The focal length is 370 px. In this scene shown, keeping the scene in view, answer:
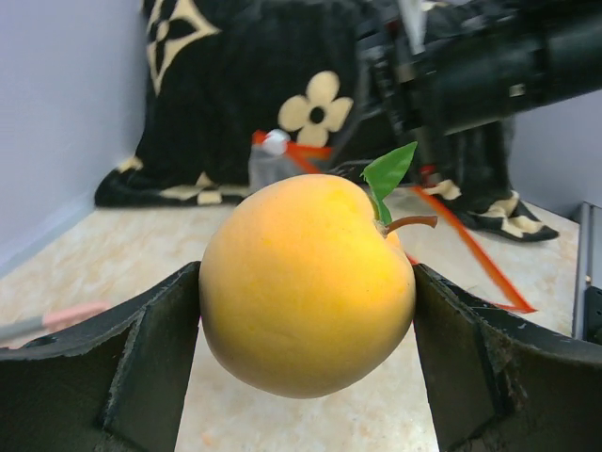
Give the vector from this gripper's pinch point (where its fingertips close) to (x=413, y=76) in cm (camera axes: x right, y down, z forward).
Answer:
(5.5, -9.7, 4.1)

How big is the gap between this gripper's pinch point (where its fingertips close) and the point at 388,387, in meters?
0.354

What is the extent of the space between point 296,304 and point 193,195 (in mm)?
527

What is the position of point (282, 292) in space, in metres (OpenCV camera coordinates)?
(-0.007, 0.019, 0.104)

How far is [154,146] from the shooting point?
1.888 ft

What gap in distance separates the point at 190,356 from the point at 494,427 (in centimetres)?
9.5

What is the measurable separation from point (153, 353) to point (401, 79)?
0.574 ft

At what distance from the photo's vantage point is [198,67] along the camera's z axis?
1.631 feet

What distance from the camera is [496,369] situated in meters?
0.078

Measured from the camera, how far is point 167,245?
1.781 ft

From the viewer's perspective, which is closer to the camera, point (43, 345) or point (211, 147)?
point (43, 345)

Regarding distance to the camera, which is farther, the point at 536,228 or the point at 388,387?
the point at 536,228

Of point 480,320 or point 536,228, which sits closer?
point 480,320

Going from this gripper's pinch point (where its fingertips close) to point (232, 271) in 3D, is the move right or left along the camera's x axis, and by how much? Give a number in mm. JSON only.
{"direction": "left", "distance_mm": 23}

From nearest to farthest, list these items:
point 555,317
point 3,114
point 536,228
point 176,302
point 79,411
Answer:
1. point 79,411
2. point 176,302
3. point 3,114
4. point 555,317
5. point 536,228

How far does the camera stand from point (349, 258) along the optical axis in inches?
4.23

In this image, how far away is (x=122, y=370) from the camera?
8.2 centimetres

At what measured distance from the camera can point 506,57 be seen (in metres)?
0.194

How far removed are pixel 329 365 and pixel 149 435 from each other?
2.03 inches

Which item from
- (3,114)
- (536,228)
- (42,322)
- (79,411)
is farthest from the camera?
(536,228)

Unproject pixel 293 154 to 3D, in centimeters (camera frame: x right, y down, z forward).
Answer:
(-0.8, -5.1, 26.3)

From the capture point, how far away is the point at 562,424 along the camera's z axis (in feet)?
0.200

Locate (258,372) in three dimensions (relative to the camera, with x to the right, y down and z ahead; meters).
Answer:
(-0.015, 0.045, 0.112)

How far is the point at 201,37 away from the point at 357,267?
1.618ft

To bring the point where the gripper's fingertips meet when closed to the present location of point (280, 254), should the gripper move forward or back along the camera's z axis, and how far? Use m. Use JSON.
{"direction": "back", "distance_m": 0.043}

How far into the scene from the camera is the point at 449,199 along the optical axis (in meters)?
0.598

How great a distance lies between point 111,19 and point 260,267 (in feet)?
1.841
